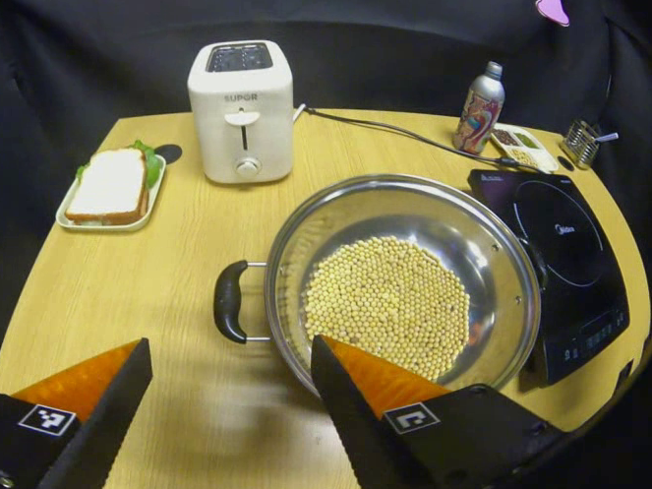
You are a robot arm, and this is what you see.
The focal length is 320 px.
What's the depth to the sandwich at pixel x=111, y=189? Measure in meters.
Roughly 0.313 meters.
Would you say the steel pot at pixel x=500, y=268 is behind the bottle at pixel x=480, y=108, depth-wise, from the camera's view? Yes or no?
No.
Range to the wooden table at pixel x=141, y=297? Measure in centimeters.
Roughly 27.5 centimeters.
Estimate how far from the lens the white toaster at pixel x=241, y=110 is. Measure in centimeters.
Roughly 29.9 centimeters.
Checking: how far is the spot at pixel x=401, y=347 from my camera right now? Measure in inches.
Roughly 11.4 inches.
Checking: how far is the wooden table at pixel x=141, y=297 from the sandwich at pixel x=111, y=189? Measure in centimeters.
Roughly 16.4 centimeters.
